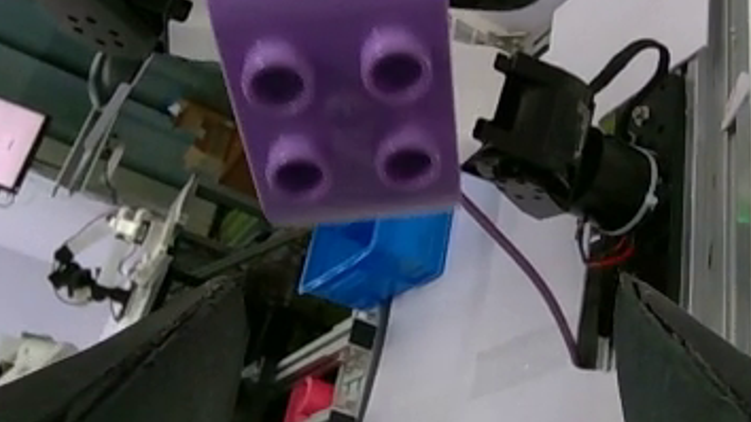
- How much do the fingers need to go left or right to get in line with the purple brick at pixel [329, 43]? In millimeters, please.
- It comes to 12 millimeters left.
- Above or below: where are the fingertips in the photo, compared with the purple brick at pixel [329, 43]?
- The fingertips appear below the purple brick at pixel [329, 43] in the photo.
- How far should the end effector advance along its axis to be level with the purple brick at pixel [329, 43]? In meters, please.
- About 0.008 meters along the axis.
